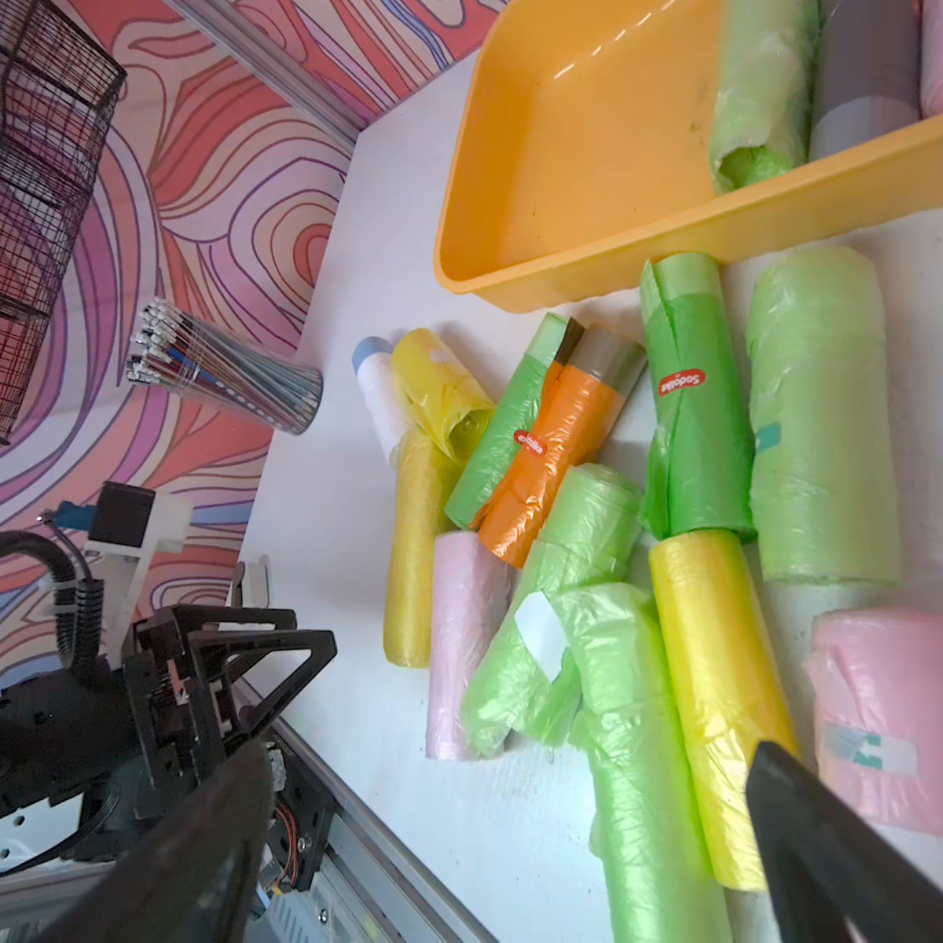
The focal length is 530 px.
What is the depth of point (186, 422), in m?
0.700
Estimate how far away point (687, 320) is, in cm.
28.0
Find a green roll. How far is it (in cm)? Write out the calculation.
Location: (819, 404)
Edge pixels: (807, 250), (829, 583)
Size in pixels = sqrt((829 - 807)**2 + (583 - 250)**2) = 334 px
Actual size ~ 13.6 cm
Depth = focal length * actual size / size in pixels = 530 * 13.6 / 334 = 21.6 cm
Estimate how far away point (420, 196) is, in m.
0.607
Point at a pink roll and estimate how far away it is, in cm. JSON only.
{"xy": [892, 662], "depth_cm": 18.6}
